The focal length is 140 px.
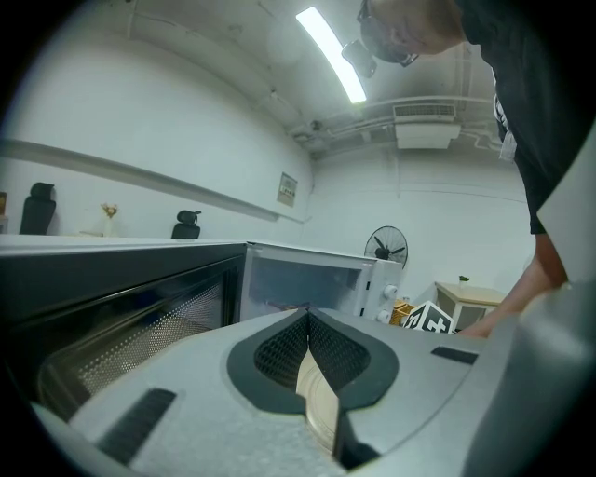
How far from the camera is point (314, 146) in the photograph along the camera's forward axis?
105.26 inches

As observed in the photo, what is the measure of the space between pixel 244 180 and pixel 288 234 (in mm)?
1302

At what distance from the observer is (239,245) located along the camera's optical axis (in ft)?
0.742

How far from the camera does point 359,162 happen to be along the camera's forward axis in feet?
8.058

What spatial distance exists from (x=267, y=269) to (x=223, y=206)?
62.68 inches

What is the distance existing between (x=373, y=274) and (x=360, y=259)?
0.210 ft

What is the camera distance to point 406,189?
193.8 cm

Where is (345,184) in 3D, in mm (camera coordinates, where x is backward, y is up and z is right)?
(-2580, 1051, 847)

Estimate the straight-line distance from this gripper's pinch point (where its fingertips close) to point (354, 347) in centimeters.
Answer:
5.6

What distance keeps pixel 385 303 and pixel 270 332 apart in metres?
0.383

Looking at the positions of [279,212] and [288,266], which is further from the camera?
[279,212]

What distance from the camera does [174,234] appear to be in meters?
1.244

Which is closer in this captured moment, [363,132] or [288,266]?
[288,266]

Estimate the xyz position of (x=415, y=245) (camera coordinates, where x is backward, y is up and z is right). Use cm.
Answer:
(-178.4, -10.0, 170.1)

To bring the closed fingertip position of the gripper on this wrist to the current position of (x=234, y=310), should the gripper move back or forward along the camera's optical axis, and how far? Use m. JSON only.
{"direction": "forward", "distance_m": 0.130}

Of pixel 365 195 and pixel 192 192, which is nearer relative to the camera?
pixel 192 192

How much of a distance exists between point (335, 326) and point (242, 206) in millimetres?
2136

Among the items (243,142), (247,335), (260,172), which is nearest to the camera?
(247,335)

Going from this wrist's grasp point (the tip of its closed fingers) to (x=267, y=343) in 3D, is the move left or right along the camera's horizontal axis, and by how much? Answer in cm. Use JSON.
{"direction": "left", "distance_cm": 2.6}

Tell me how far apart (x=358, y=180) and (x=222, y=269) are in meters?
2.797

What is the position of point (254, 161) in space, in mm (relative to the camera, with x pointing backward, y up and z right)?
(-1897, 1157, -712)

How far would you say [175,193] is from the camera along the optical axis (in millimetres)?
1236

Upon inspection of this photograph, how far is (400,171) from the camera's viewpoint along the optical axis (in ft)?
6.564

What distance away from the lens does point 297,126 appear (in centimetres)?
215.6

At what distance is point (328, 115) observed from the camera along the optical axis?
1.831 metres

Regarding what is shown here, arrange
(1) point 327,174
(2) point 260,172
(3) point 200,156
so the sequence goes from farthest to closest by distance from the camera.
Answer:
(1) point 327,174 → (2) point 260,172 → (3) point 200,156

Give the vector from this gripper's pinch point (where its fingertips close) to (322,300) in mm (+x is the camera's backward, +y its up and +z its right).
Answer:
(-387, -176, 68)
